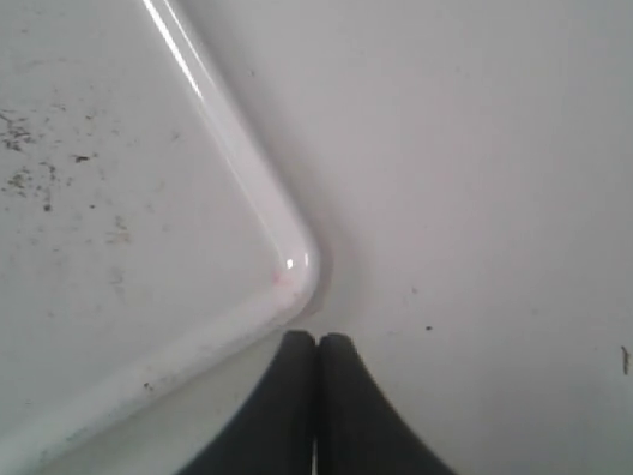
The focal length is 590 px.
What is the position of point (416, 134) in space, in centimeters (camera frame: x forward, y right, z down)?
(31.3, 5.3, -5.5)

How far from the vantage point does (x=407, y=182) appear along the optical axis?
30.5 cm

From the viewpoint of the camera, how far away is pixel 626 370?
0.985 ft

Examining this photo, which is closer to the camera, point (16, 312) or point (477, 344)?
point (16, 312)

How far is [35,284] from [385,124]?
0.610 ft

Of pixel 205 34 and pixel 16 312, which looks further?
pixel 205 34

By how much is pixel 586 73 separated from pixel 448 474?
32.6 centimetres

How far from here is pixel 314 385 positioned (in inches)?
3.83

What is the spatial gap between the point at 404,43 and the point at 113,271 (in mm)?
195

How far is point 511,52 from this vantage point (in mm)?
336

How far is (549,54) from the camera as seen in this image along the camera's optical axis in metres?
0.339

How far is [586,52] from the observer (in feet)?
1.129

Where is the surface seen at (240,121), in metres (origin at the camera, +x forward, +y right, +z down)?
(0.291, -0.038, -0.057)

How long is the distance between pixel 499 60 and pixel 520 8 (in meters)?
0.039

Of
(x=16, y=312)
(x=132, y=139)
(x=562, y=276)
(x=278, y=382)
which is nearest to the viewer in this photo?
(x=278, y=382)

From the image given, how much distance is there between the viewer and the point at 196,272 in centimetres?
27.5

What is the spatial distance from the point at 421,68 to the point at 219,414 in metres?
0.207

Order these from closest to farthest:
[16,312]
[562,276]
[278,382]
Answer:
[278,382] < [16,312] < [562,276]

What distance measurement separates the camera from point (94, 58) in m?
0.292

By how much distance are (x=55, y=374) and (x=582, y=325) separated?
0.250 metres

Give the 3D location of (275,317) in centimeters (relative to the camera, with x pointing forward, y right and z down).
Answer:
(27.2, -1.9, 3.7)

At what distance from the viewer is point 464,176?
1.022 ft
